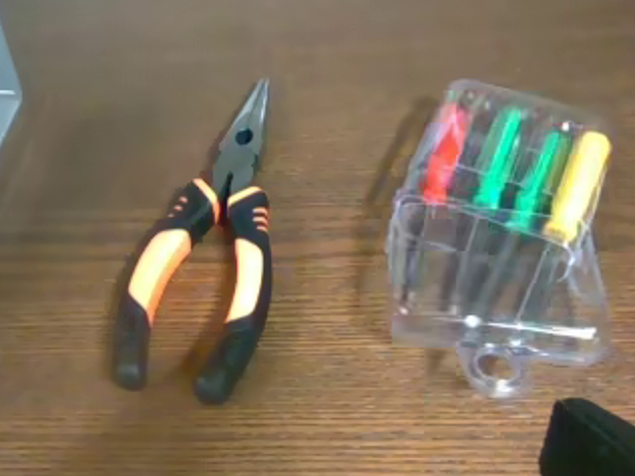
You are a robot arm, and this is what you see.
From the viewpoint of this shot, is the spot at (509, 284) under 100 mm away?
No.
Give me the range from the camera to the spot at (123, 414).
~227 mm.
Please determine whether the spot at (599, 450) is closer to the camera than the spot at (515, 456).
Yes.
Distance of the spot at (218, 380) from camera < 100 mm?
No.
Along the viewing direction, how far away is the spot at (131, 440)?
~222 mm.
